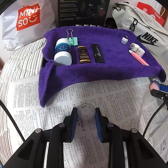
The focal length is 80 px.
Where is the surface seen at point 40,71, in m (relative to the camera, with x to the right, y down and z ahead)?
(-0.069, -0.020, 0.113)

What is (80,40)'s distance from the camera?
0.747ft

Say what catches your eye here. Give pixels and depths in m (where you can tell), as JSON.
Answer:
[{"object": "small clear round jar", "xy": [86, 112]}, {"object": "mint binder clip", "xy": [73, 40], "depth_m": 0.199}, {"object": "Miniso bag", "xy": [27, 17]}, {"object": "black box", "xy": [81, 13]}, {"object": "purple towel", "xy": [99, 72], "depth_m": 0.137}, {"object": "grey Nike bag", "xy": [145, 29]}]

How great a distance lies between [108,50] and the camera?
210 millimetres

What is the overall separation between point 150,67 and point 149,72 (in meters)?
0.016

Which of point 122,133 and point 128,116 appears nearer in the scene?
point 122,133

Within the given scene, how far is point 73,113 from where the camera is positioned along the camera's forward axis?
0.102 meters

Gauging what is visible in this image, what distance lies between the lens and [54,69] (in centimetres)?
11.6

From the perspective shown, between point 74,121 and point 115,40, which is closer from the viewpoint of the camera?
point 74,121

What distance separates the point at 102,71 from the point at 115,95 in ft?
0.170

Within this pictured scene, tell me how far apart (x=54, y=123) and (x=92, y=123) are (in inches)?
2.38

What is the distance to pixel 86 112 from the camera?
111 mm

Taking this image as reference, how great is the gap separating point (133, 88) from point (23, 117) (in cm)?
23.4

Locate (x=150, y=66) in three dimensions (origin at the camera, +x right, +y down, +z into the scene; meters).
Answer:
(0.170, -0.050, 0.149)

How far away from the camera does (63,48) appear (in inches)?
5.71

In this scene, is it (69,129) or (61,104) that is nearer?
(69,129)

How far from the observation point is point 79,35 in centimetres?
23.9

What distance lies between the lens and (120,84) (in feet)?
0.516
